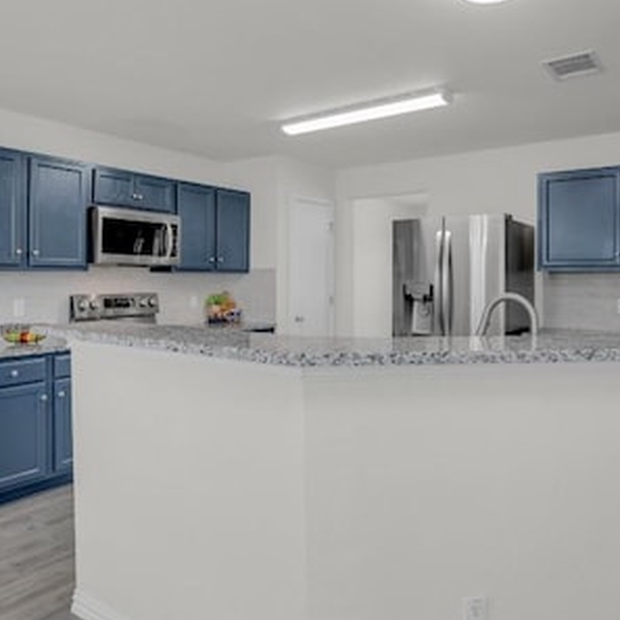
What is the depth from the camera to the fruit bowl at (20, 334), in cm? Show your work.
Edges: (0, 335), (46, 335)
Real size across the view ≈ 28.9 cm
Size in the image = 46 - 0 = 46 px
Focal length ≈ 590 px
Depth = focal length * real size / size in the image = 590 * 28.9 / 46 = 370.7 cm
